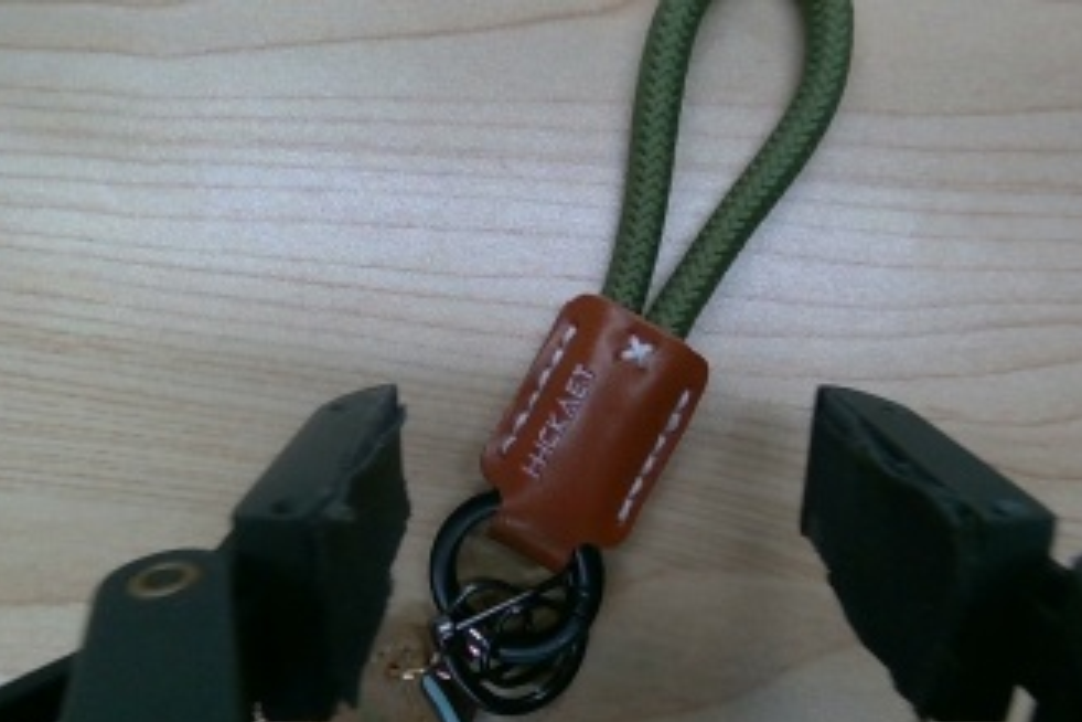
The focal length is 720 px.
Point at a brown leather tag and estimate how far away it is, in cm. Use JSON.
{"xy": [590, 428], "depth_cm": 10.5}
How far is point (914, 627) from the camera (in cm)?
7.3
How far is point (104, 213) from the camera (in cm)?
11.7
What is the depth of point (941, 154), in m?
0.116
